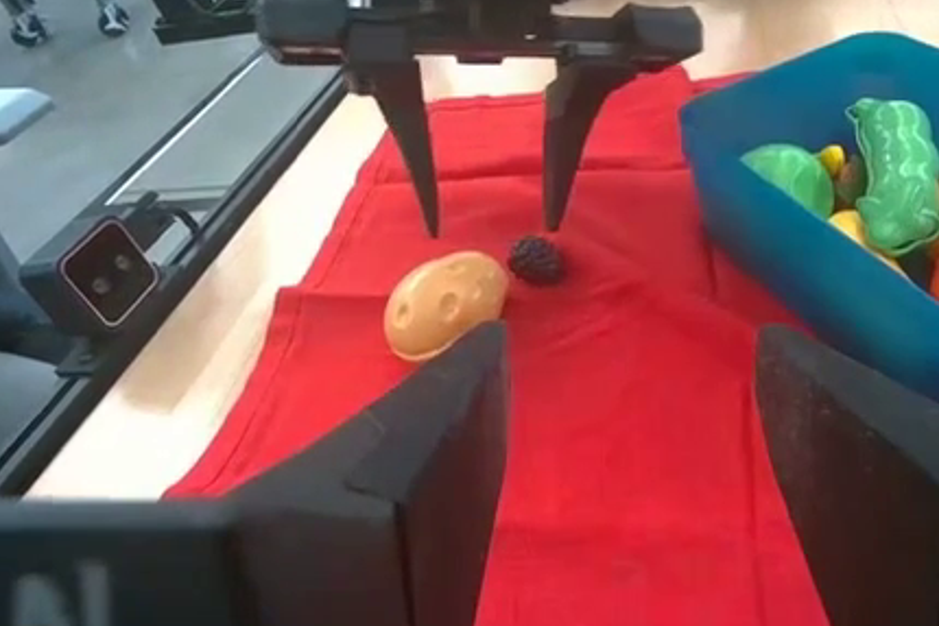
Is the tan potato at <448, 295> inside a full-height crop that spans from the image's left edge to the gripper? Yes.
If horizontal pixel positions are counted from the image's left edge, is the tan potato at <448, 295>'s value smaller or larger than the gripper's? Smaller.
